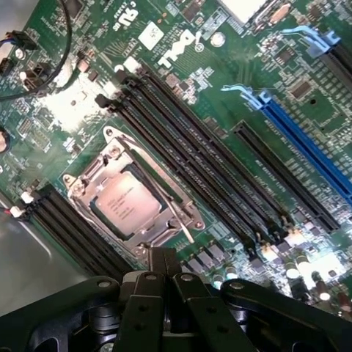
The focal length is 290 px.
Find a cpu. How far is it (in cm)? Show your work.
Location: (126, 203)
Edges: (108, 184), (148, 225)
Size in pixels = sqrt((148 - 108)^2 + (225 - 184)^2) = 57 px
Physical size: about 4.4 cm
Distance from the camera = focal length * physical size / size in pixels = 290 * 4.4 / 57 = 22.4 cm
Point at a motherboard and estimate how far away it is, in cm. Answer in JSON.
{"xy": [199, 88], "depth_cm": 18.6}
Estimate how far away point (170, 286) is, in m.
0.11
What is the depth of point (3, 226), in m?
0.25
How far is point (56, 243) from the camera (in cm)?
26.7
